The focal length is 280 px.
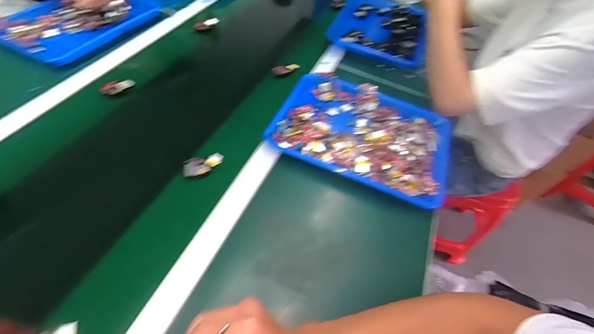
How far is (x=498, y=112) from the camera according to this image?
0.61 metres

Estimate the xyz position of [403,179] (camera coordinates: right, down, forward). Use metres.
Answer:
(0.191, 0.022, 0.508)

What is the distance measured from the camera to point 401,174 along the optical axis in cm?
51.5

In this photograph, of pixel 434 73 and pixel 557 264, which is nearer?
pixel 434 73

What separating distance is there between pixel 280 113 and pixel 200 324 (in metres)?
0.40

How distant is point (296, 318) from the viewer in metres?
0.37

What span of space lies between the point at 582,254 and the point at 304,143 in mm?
1820

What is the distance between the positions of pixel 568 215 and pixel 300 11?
1.77 m

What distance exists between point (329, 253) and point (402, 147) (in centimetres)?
26.0

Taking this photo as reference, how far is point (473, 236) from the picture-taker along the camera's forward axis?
104.2cm

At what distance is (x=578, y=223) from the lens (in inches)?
54.54

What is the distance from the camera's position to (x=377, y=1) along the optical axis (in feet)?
2.93

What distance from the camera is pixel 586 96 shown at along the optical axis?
59.1 cm

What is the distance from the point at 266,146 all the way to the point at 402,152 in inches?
10.29

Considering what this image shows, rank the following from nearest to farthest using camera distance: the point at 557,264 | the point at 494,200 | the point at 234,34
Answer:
the point at 494,200 → the point at 557,264 → the point at 234,34

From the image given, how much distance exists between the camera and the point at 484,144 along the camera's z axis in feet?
2.47

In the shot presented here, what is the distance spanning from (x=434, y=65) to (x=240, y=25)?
5.475 ft

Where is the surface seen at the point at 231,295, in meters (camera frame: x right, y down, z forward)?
(-0.089, 0.175, 0.384)

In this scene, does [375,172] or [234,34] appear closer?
[375,172]

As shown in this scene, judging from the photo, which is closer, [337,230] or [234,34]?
[337,230]

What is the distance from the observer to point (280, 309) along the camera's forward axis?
0.38 meters

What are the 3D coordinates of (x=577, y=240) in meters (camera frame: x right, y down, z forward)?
(1.444, 0.378, 1.450)

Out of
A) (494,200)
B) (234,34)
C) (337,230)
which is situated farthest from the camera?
(234,34)
